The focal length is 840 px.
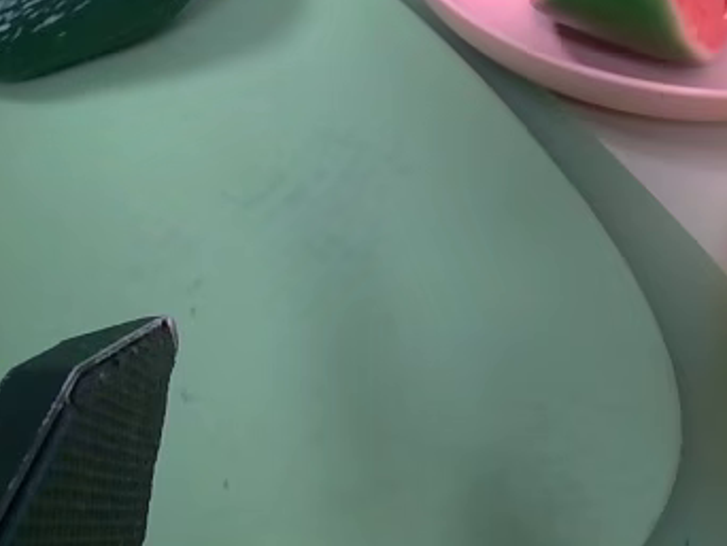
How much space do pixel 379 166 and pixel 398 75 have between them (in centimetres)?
4.0

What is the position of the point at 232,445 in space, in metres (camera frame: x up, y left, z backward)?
(-0.040, 0.030, -0.194)

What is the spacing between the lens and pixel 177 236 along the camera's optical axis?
9.16 inches

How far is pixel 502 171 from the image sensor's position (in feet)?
0.796

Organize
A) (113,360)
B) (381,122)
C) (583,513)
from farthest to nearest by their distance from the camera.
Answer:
1. (381,122)
2. (583,513)
3. (113,360)

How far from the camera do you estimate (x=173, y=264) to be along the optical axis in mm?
227

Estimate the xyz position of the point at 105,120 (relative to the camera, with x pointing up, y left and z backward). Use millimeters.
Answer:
(47, 80, -261)

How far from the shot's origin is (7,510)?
0.201 feet

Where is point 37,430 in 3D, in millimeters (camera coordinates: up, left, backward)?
(-13, 27, -68)

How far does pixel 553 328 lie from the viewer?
210 millimetres

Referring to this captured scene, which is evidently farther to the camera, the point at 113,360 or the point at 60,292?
the point at 60,292

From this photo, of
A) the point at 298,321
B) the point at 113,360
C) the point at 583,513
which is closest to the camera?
the point at 113,360

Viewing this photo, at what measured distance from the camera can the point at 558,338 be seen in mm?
208

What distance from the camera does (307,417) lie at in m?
0.198

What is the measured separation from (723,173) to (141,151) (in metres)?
0.171

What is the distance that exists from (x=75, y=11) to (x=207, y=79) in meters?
0.044

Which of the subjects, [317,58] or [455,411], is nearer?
[455,411]

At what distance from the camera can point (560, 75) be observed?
0.789ft

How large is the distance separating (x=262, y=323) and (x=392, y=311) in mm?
33

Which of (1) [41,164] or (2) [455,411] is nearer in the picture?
(2) [455,411]

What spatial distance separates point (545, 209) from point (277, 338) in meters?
0.083

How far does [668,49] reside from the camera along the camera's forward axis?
23.0 cm

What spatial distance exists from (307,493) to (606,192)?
121mm
